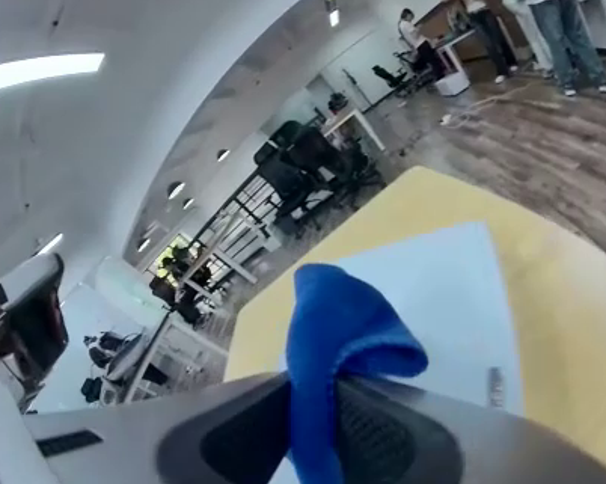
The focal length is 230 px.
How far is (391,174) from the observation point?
2.339 m

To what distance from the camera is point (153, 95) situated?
264.4 centimetres

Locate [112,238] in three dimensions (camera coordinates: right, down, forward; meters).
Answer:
(-4.231, -0.133, 4.313)

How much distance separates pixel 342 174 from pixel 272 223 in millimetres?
1530

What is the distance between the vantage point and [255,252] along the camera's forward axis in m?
4.050

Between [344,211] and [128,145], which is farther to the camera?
[128,145]

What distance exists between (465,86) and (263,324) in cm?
419.8

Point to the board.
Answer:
[459,287]

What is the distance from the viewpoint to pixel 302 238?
2.868 m

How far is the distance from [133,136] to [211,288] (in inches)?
114.20

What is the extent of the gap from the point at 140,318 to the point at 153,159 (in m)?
3.478

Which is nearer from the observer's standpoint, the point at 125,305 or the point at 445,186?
the point at 445,186

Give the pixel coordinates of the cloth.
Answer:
[344, 326]

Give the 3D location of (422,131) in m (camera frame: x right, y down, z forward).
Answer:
(1.503, -1.437, 2.563)

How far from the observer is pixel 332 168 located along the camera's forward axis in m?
2.092

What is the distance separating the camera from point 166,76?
249.2 cm

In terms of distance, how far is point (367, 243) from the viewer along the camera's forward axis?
16.06 inches

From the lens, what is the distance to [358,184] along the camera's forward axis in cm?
243.9
